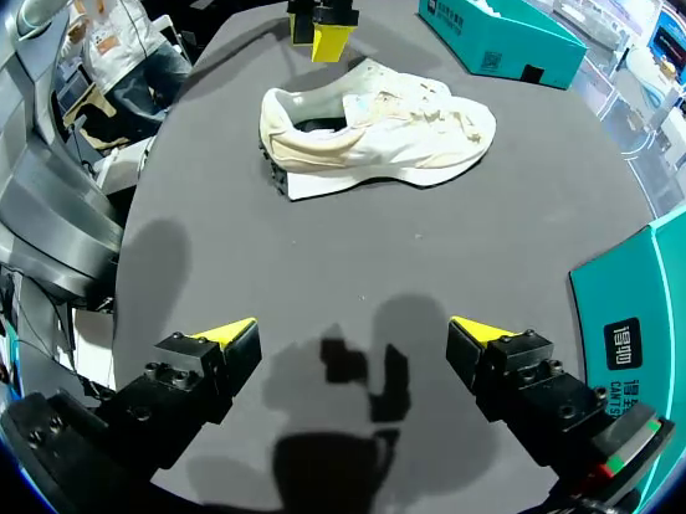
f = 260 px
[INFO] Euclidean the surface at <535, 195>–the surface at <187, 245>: 46 cm.
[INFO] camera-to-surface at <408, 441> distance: 21 cm.
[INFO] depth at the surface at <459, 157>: 26 cm.
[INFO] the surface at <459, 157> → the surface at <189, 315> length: 36 cm.
